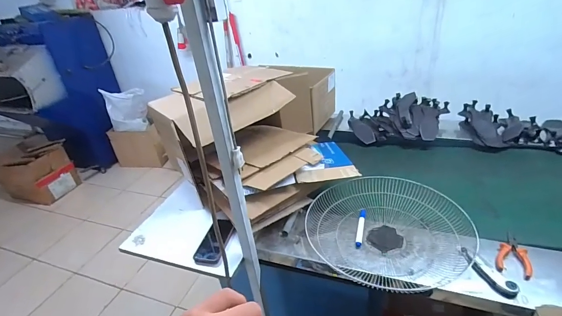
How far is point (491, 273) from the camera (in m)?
0.728
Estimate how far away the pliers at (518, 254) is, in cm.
77.3
